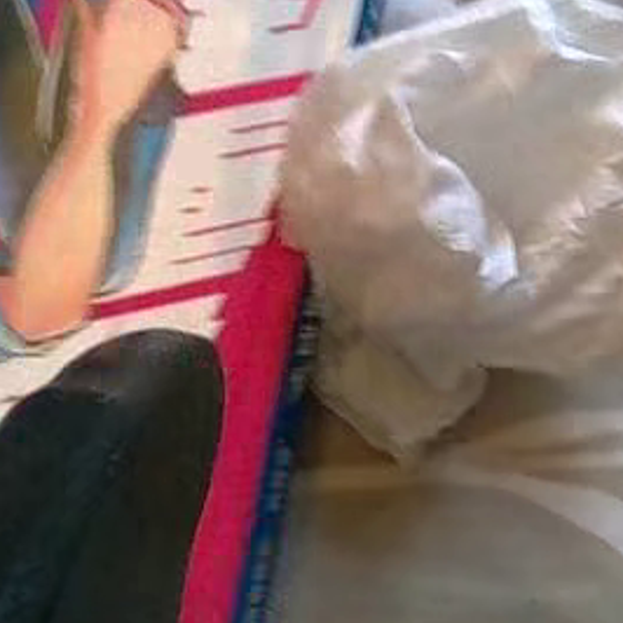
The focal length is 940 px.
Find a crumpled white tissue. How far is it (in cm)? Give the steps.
Pixel: (497, 202)
Edge pixels: (422, 25), (564, 376)
Size in pixels = sqrt((564 - 422)^2 + (376 - 25)^2) = 379 px
True size: about 5.3 cm
Distance from the camera = focal length * true size / size in pixels = 940 * 5.3 / 379 = 13.1 cm
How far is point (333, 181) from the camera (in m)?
0.121
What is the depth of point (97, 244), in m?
0.140
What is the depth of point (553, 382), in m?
0.150
